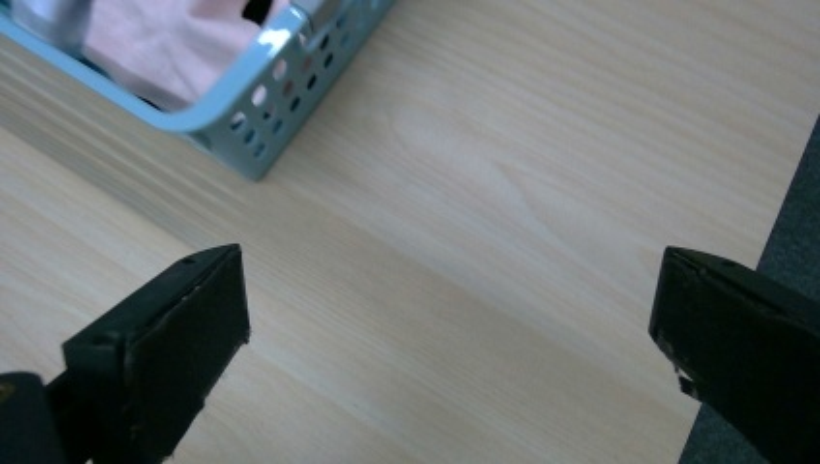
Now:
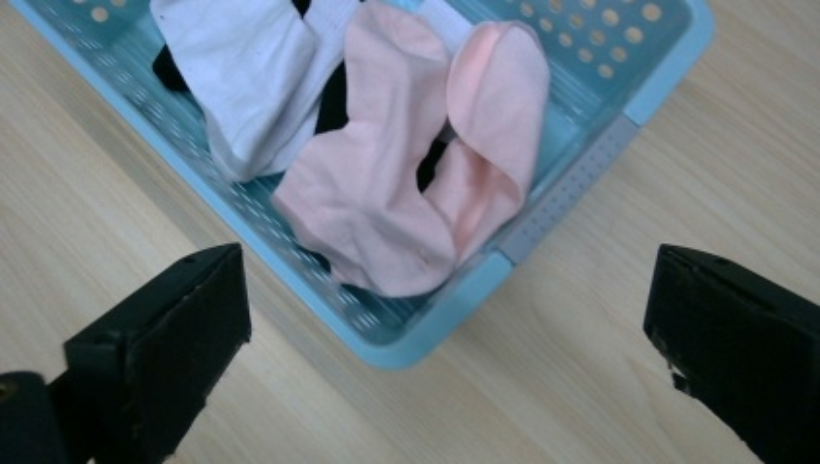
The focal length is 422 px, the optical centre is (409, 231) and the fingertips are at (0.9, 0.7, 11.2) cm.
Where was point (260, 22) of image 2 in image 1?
out of view
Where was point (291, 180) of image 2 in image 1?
[99, 24]
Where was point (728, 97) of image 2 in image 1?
out of view
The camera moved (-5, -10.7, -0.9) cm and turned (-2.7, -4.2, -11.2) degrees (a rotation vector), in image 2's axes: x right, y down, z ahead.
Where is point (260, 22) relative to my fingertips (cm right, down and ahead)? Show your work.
In image 1: out of view, so can't triangulate
Depth by eye ≈ 25.2 cm
Right of the camera ≈ -9.0 cm
Down from the camera ≈ -12.6 cm
From the fingertips = (right, down, depth) - fingertips = (-9.0, -12.6, 25.2) - (0.9, 0.7, 11.2) = (-9.9, -13.3, 14.0) cm
If I closed now, would that point be between the fingertips? no
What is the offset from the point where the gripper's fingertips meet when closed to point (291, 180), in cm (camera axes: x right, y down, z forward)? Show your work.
In image 1: (99, 24)
Lens distortion: small
With the camera's turn undone = (99, 24) rotated by (2.7, 4.2, 11.2) degrees = (183, -44)
Parallax in y = -44 - 180 = -224 px
Pixels from centre = -44 - 231 = -275 px
Depth = (focal length * move down - pixels from centre * move ahead) / parallax = (422 * (-10.7) - (-275) * (-0.9)) / (-224) = (-4515.4 - 247.5) / (-224) = -4762.9 / (-224) = 21.3 cm
Right of the camera = (x - centre x) * depth / focal length = (291 - 409) * 21.3 / 422 = -6.0 cm
Down from the camera = (y - centre y) * depth / focal length = (180 - 231) * 21.3 / 422 = -2.6 cm
From the fingertips = (right, down, depth) - fingertips = (-6.0, -2.6, 21.3) - (0.9, 0.7, 11.2) = (-6.9, -3.3, 10.1) cm
If I closed now, would that point be between the fingertips? no
